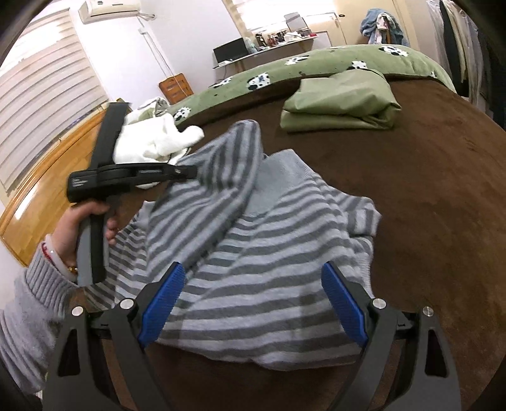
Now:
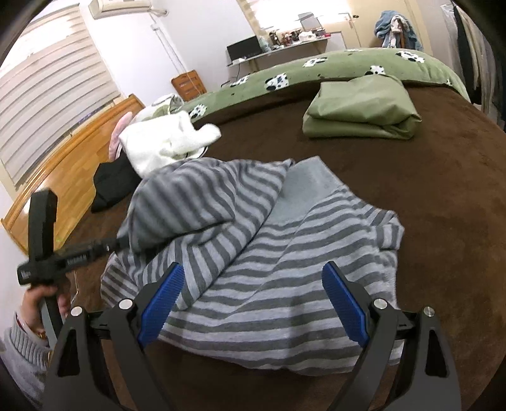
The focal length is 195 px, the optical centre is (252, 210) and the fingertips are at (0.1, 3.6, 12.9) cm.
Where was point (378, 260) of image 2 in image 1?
[348, 244]
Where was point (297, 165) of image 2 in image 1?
[269, 158]
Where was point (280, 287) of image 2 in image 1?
[243, 274]
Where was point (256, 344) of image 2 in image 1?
[218, 333]
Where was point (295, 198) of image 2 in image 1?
[267, 189]
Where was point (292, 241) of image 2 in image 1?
[259, 228]
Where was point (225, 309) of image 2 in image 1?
[191, 298]
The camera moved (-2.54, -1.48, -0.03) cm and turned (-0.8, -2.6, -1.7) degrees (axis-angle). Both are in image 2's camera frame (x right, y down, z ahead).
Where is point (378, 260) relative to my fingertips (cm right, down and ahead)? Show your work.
Match in image 1: (348, 244)
Lens distortion: too large to triangulate
Depth ≈ 13.1 cm
Right of the camera ≈ 10.3 cm
Down from the camera ≈ 4.1 cm
Offset = (right, down, depth) - fingertips = (10.3, 4.1, 13.1) - (0.1, 3.6, 12.9) = (10.2, 0.5, 0.2) cm
Between the fingers? no
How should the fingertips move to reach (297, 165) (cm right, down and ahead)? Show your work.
Match in image 1: (269, 158)
Lens distortion: too large to triangulate
Depth ≈ 26.5 cm
Right of the camera ≈ 6.3 cm
Down from the camera ≈ -6.3 cm
Offset = (right, down, depth) - fingertips = (6.3, -6.3, 26.5) - (0.1, 3.6, 12.9) = (6.2, -9.9, 13.6) cm
Between the fingers? no
